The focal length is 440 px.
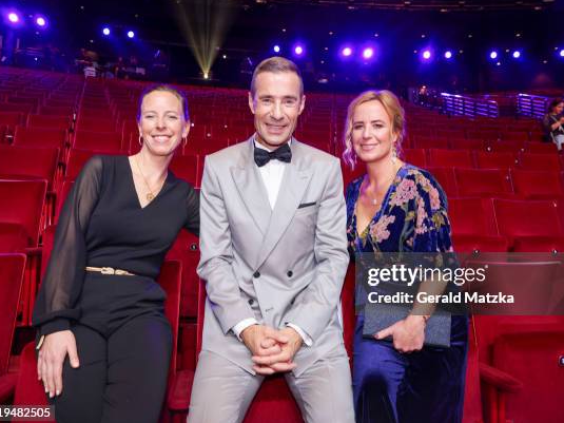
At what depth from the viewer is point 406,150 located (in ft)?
11.7

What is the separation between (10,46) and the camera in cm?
1225

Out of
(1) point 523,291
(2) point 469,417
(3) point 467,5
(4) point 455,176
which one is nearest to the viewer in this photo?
(2) point 469,417

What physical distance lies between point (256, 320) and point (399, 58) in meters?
13.5

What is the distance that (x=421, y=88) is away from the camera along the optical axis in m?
11.4

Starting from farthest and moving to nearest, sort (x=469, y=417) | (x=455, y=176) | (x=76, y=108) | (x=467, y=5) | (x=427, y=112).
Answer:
(x=467, y=5) → (x=427, y=112) → (x=76, y=108) → (x=455, y=176) → (x=469, y=417)

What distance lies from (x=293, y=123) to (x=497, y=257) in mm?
978

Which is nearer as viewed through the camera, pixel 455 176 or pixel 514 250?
pixel 514 250

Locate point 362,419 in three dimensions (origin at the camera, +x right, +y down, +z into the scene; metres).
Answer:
(0.20, 0.53, 1.10)

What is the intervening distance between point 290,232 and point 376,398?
48 centimetres

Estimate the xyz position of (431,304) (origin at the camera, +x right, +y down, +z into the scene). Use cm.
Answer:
(41, 26, 119)

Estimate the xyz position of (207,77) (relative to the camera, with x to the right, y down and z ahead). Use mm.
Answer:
(-2291, -4110, 13501)

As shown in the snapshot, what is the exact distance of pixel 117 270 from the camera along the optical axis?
1.21 metres

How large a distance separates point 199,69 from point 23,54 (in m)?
4.66

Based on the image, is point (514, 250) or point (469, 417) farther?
point (514, 250)

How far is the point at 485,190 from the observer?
9.64 feet

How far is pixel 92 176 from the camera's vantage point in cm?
123

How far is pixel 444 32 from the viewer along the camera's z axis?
11.8 meters

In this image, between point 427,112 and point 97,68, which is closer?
point 427,112

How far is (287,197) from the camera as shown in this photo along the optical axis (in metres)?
1.21

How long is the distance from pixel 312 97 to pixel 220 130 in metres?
5.29

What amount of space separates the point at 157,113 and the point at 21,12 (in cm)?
1379

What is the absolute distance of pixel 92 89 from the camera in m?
7.30
